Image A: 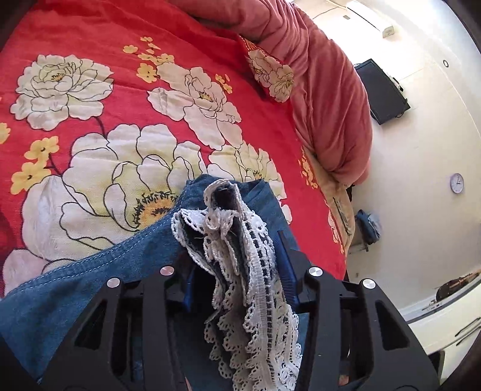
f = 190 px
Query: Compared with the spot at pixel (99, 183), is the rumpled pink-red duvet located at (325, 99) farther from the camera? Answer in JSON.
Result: {"answer": true}
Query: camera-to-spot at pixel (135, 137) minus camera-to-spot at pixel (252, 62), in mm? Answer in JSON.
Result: {"answer_mm": -224}
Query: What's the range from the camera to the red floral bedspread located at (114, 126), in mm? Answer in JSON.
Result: {"answer_mm": 118}
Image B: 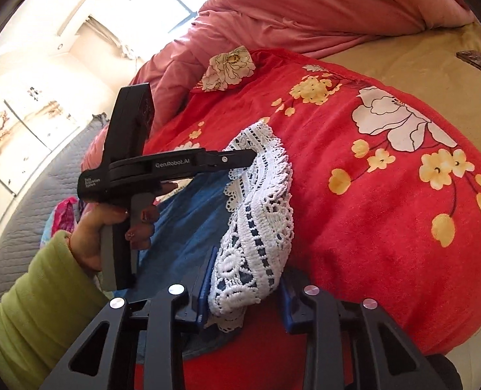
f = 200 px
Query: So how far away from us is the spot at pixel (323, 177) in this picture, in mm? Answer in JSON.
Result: {"answer_mm": 132}
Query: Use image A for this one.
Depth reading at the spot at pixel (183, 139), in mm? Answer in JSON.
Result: {"answer_mm": 173}
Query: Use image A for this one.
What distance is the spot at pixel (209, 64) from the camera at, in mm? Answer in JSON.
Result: {"answer_mm": 291}
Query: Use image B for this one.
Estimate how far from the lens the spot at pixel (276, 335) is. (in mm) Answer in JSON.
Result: {"answer_mm": 87}
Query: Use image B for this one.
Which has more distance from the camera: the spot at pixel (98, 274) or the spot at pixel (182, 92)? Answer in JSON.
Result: {"answer": "spot at pixel (182, 92)"}
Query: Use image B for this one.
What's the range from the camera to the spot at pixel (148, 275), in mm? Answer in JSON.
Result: {"answer_mm": 183}
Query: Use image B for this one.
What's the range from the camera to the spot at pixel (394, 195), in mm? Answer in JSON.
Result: {"answer_mm": 88}
